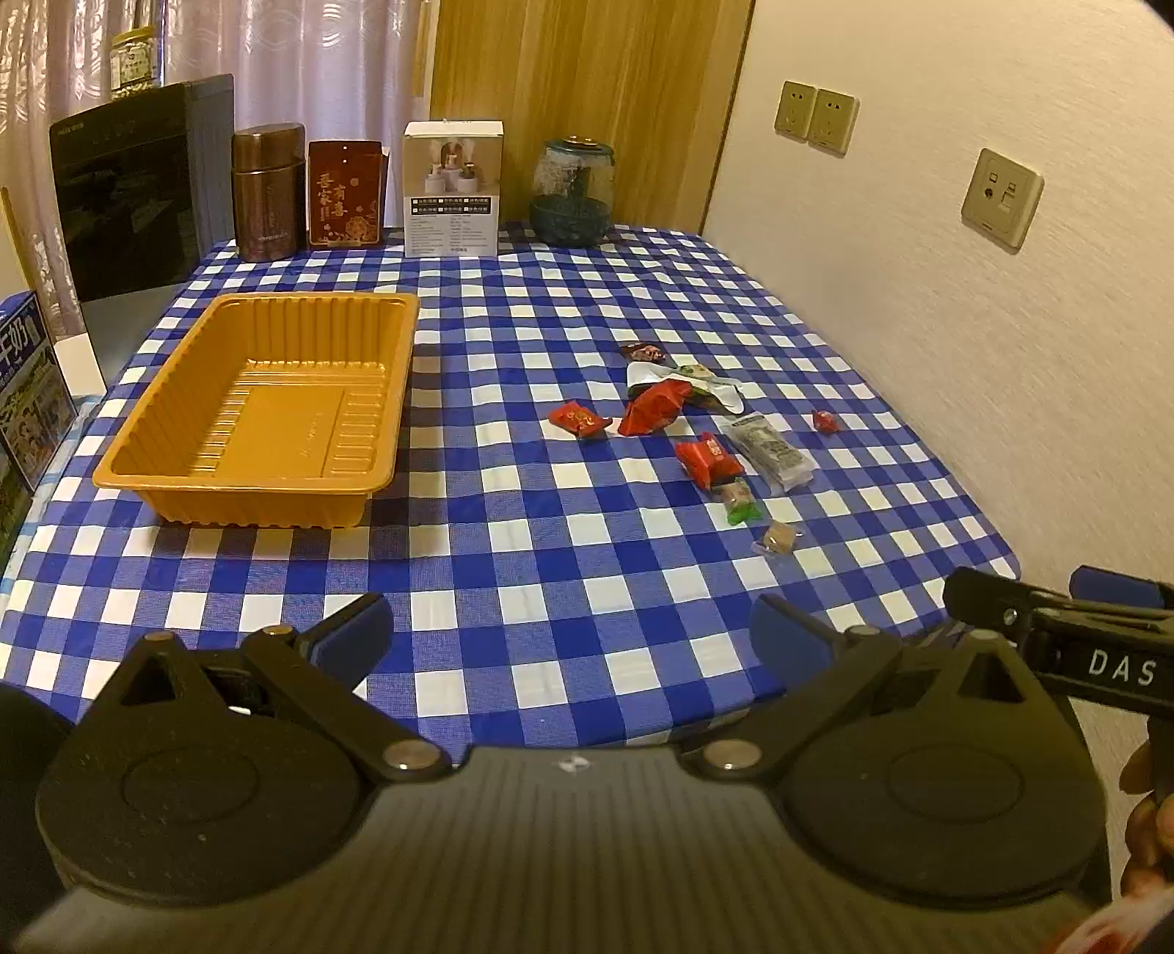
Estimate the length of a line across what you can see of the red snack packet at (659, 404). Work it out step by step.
Real size ~ 7.7 cm
Edges: (619, 433), (690, 383)
Size in pixels = sqrt((690 - 619)**2 + (433 - 383)**2) = 87 px
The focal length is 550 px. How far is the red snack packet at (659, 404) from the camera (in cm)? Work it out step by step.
Depth = focal length * real size / size in pixels = 550 * 7.7 / 87 = 48.7 cm
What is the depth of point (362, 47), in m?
1.141
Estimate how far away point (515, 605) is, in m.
0.330
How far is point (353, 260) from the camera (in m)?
0.695
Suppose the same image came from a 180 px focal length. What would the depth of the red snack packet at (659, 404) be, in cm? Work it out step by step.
Depth = focal length * real size / size in pixels = 180 * 7.7 / 87 = 15.9 cm
